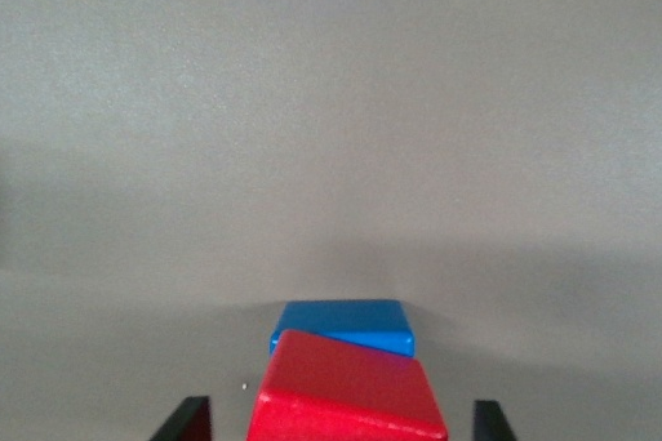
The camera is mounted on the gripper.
(1) what sideways move puts the gripper in line with the red block at pixel (349, 436)? I need it in centimeters.
Solution: right: 0.3
(2) How much distance separates the camera from the blue cube at pixel (374, 324)? I need it in centimeters. Leave out the unit.
Solution: 18.3
(3) How should I move — left/right, up/down — so the gripper aims at the blue cube at pixel (374, 324)? I need it in centimeters.
Solution: right: 0.9, up: 2.5
